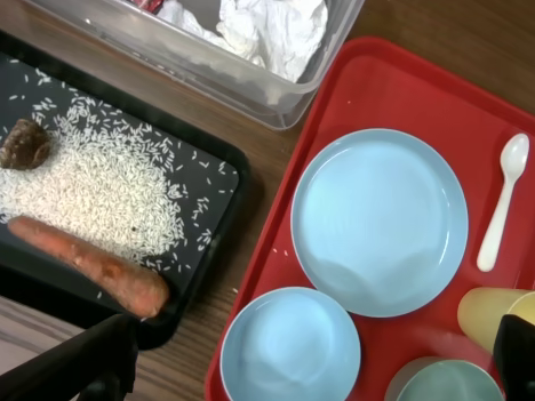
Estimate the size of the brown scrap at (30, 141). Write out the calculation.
Real span ≈ 4.0 cm
Edges: (13, 169), (40, 126)
Span in the image = √((40 − 13)² + (169 − 126)²) = 51 px
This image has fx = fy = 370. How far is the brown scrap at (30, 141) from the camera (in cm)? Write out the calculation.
Depth = focal length × real span / span in the image = 370 × 4.0 / 51 = 29.0 cm
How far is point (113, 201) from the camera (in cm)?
32.9
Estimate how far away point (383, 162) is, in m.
0.39
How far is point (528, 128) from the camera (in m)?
0.42
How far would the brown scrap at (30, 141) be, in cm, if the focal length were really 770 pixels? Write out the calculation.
Depth = focal length × real span / span in the image = 770 × 4.0 / 51 = 60.4 cm
